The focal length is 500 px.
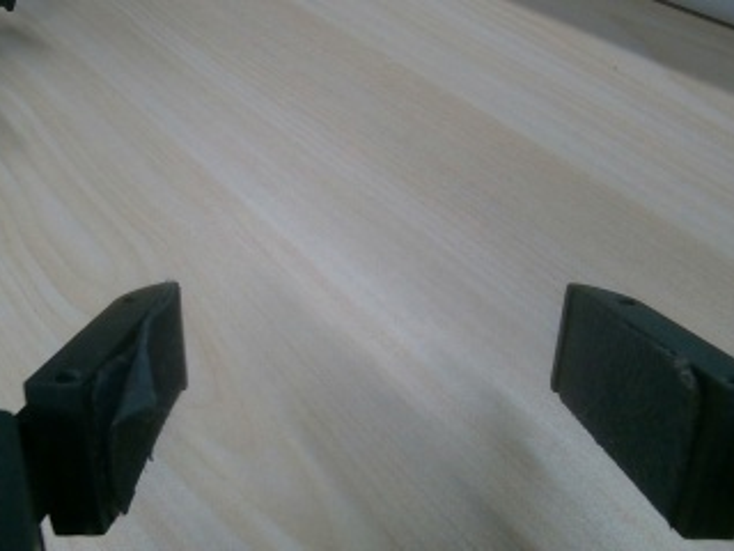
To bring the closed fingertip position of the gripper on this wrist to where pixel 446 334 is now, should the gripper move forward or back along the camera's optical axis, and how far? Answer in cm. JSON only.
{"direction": "forward", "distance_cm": 2.5}

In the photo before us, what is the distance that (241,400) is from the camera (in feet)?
0.429

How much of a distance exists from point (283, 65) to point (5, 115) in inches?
4.42

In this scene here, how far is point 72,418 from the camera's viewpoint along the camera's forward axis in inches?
2.32

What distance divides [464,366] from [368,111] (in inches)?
3.79

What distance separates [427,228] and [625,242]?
0.056 meters

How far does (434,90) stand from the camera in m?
0.181

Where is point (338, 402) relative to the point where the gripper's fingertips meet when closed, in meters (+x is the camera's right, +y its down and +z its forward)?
(-0.006, 0.027, 0.017)

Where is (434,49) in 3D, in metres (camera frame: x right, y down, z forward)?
(0.025, -0.085, 0.191)

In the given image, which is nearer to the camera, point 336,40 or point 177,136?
point 177,136

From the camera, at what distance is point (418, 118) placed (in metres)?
0.175

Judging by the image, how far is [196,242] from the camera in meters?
0.154

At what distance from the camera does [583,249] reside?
0.149m

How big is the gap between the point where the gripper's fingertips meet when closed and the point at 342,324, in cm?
2.9

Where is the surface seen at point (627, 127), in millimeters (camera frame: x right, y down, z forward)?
(84, -48, 170)

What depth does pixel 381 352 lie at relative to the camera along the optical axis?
13.6 cm

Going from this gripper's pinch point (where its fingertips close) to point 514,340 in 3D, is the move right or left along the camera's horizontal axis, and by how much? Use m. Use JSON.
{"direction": "right", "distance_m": 0.040}

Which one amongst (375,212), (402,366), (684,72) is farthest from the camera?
(684,72)

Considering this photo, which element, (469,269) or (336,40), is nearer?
(469,269)

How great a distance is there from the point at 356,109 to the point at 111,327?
0.130 m

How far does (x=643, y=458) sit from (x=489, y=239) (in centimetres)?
8.3

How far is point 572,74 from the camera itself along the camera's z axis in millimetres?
182

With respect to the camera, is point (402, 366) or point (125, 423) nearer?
point (125, 423)

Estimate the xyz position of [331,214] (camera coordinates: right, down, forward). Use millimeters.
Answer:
(-11, -19, 157)

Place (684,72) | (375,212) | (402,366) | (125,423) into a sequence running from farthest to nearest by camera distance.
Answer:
(684,72) > (375,212) > (402,366) > (125,423)

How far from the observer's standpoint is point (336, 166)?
0.167m

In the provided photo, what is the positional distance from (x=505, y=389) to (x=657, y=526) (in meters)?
0.042
